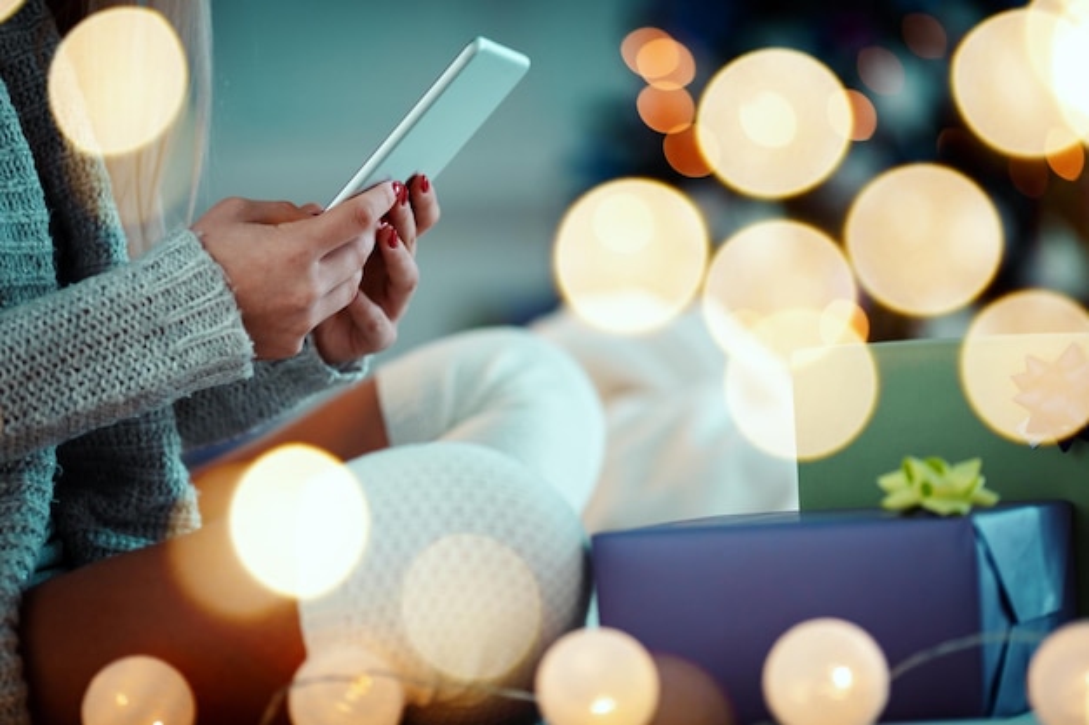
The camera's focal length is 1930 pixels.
Does the camera see the spot at pixel <348, 350> at a greater distance than the spot at pixel <416, 591>? -> yes
Can you tell how far the tablet is from the camera (cm)? Just the number. -> 116.0
Estimate how far from the lens the spot at pixel <79, 322> is. I need it in cm. Just the number. -> 107.0
What distance separates the spot at pixel <470, 491> from the camera (cm)? Just the number. -> 107.0
